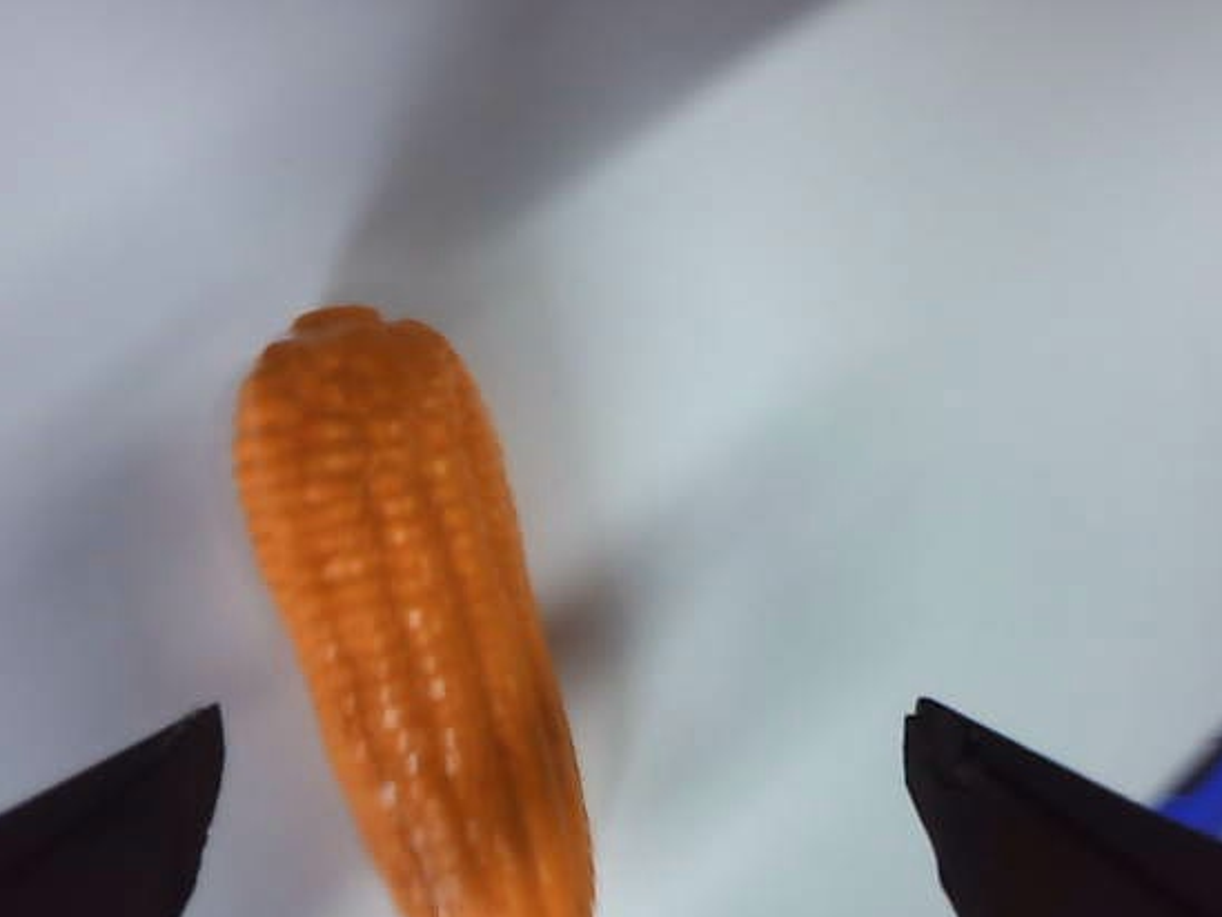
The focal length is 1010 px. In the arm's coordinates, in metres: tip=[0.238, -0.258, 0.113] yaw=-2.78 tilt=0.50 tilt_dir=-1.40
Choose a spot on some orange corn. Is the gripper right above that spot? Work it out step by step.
Orange corn: at (377, 497)
Spot straight below the gripper: (540, 719)
Gap right in the image ≈ -0.029 m
Gap up in the image ≈ 0.038 m
Image right, in the arm's axes = (cos(yaw), sin(yaw)) = (cos(-2.78), sin(-2.78)) = (-0.935, -0.354)
Image up, in the arm's axes = (-sin(yaw), cos(yaw)) = (0.354, -0.935)
Move = gap right × image right + gap up × image up = -0.029 × (-0.935, -0.354) + 0.038 × (0.354, -0.935) = (0.041, -0.025) m
Goal = tip + move = (0.238, -0.258) + (0.041, -0.025) = (0.279, -0.283) m
Distance to move = √(0.041² + (-0.025)²) = 0.048 m
Lined up (within 0.02 m)? 0.048 ≥ 0.02, so no
